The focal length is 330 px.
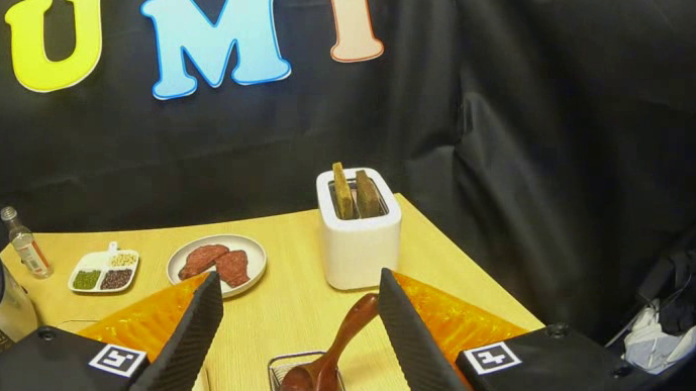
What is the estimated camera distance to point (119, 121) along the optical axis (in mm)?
669

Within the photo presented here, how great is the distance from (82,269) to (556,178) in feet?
3.959

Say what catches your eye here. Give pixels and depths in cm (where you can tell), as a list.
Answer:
- little bottle [24, 243]
- white toaster [360, 241]: 48.9 cm

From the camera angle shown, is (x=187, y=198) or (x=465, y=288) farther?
(x=187, y=198)

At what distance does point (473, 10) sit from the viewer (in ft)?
2.750

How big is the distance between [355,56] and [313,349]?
85.4cm

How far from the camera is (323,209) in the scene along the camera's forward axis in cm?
52.9

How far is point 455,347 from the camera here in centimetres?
8.8

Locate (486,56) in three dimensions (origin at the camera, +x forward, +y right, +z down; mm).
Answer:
(878, 462, -472)

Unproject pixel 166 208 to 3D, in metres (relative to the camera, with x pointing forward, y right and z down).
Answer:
(0.814, -0.505, 0.059)

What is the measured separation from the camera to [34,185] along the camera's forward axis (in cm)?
61.2

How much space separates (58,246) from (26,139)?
35.6cm

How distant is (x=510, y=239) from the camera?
882 millimetres

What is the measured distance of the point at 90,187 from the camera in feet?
2.286

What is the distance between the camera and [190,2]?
2.034ft

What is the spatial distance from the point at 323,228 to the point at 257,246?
20.4 cm

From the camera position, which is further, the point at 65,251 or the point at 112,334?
the point at 65,251

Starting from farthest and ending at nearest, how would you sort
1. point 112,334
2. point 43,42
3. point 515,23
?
point 515,23
point 43,42
point 112,334
